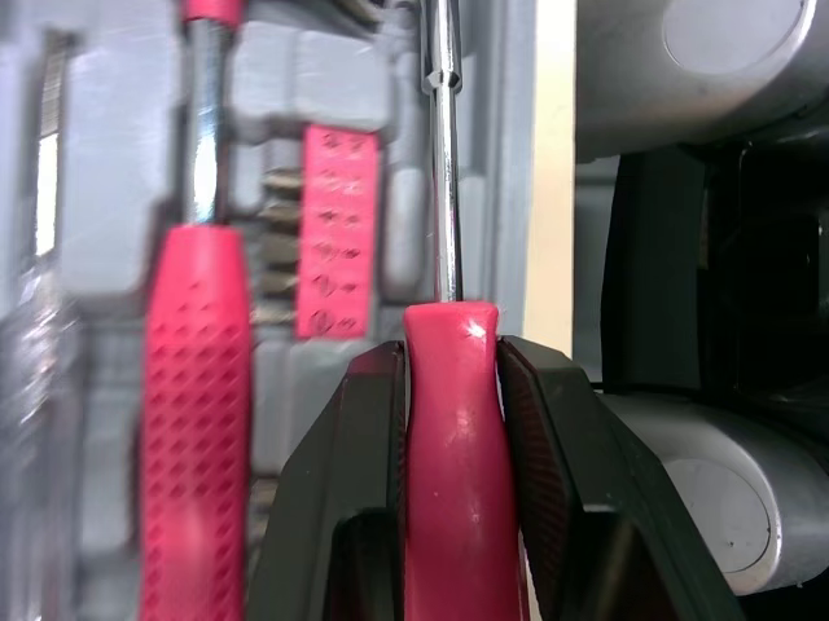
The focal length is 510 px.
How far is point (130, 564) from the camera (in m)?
0.11
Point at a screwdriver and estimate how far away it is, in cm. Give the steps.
Pixel: (197, 362)
Edges: (149, 309), (249, 311)
Apparent size = √((249 − 149)² + (311 − 309)²) = 100 px
Actual size ≈ 2.0 cm
Distance = focal length × actual size ÷ apparent size = 510 × 2.0 ÷ 100 = 10.2 cm
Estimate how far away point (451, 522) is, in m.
0.08
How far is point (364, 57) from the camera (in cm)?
11.5
